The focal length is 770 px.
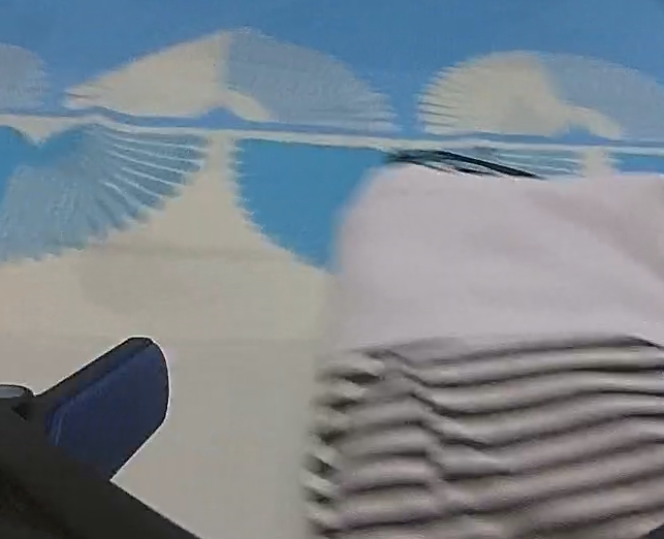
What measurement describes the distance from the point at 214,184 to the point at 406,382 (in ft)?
0.858

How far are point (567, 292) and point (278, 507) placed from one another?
18.4cm

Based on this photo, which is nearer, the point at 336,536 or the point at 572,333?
the point at 336,536

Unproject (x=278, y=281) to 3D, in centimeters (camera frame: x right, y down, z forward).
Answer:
(-3.4, 0.8, 48.4)

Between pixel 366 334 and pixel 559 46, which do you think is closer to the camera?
pixel 366 334

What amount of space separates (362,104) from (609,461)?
0.395 m

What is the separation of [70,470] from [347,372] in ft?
0.939

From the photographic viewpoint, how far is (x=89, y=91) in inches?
24.68

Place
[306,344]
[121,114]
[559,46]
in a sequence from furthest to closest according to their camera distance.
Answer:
[559,46] → [121,114] → [306,344]

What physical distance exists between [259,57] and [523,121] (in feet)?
0.799

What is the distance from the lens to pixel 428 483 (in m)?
0.304

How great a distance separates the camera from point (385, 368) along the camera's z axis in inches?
13.96

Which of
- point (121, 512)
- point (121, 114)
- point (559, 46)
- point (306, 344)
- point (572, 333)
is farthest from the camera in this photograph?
point (559, 46)

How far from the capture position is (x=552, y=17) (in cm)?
75.6

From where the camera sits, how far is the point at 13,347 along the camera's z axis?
1.430 ft

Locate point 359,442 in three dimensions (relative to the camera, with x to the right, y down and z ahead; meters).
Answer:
(0.011, 0.076, 0.330)

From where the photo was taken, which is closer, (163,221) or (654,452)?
(654,452)

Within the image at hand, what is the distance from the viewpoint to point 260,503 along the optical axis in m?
0.372

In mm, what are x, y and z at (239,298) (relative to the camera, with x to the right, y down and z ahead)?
(-57, 19, 472)

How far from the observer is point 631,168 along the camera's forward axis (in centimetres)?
57.5

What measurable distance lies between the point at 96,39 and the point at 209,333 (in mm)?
383

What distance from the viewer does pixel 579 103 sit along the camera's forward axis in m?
0.640

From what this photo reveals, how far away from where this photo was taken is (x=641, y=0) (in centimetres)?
79.2
